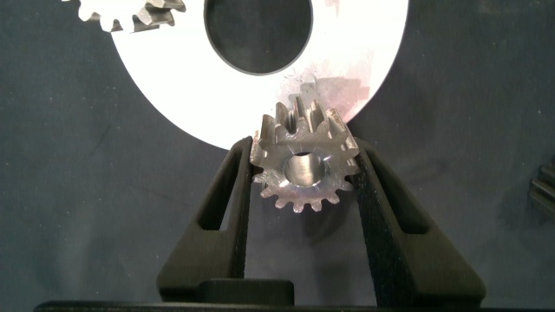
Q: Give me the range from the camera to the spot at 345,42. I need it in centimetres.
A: about 13.5 cm
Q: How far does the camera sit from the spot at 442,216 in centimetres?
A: about 19.3 cm
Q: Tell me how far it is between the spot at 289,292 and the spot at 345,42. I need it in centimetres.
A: about 11.7 cm
